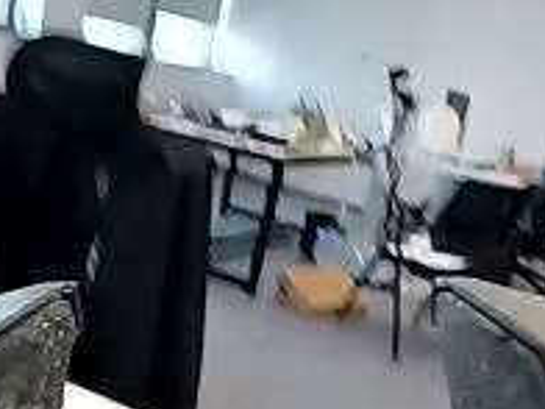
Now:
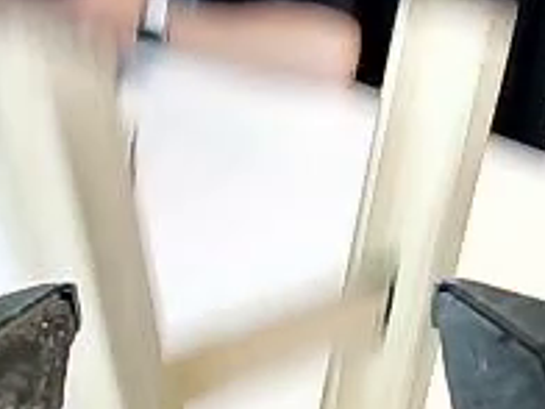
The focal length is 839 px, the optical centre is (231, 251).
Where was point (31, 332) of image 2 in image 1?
on the gripper
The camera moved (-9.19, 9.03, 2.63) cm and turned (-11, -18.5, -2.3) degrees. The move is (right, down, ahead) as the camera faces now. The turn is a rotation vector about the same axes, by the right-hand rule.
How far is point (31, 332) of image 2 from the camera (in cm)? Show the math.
Match in image 1: it moves with the camera, so can't triangulate
Estimated depth: about 8.8 cm
